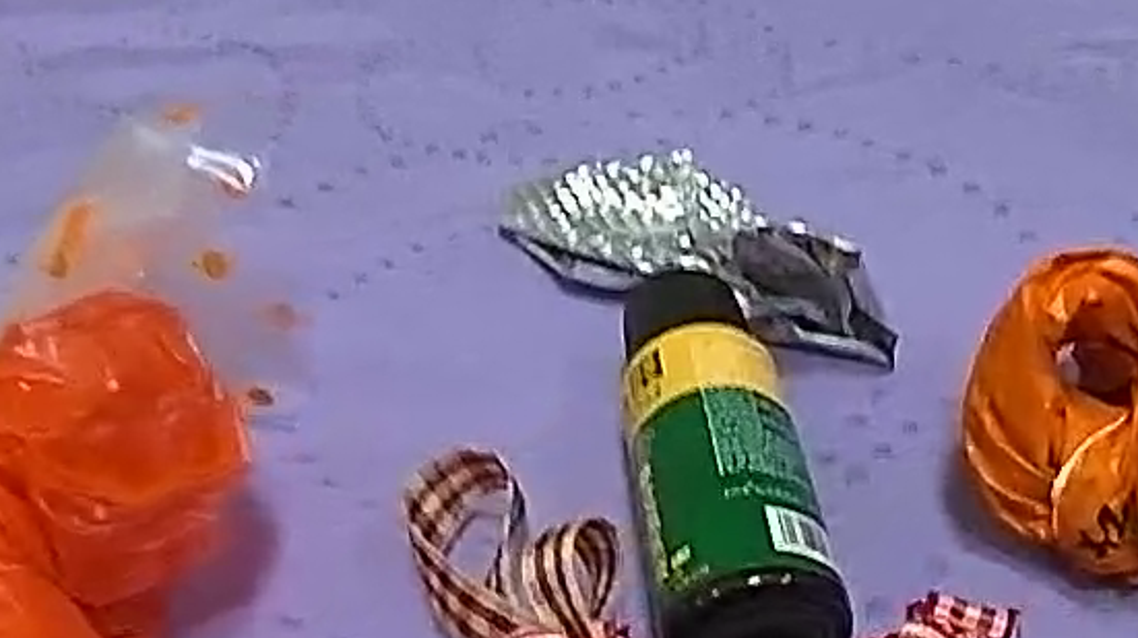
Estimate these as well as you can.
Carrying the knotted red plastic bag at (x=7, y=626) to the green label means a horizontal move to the right in the frame.
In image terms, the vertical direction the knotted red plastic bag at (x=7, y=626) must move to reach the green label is up.
